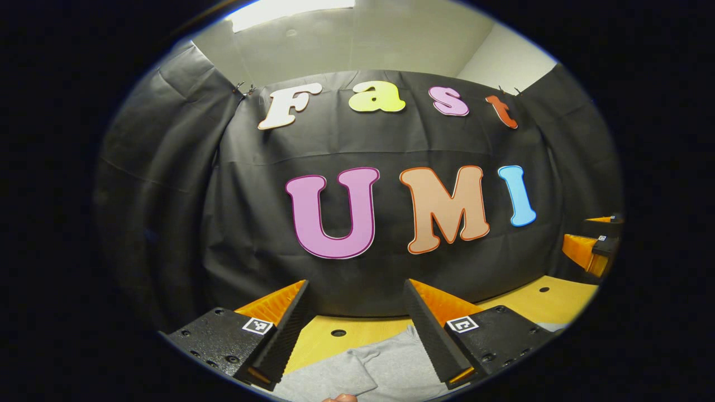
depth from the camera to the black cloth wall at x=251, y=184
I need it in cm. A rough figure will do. Maybe 59 centimetres.
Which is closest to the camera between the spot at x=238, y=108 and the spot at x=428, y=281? The spot at x=428, y=281 is nearer the lens.
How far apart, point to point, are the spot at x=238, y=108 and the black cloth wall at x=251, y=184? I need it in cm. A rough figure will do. approx 54 centimetres
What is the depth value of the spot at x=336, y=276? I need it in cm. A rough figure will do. It's roughly 55 centimetres from the lens.
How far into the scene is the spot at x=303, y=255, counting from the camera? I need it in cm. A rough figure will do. 56 centimetres or so.
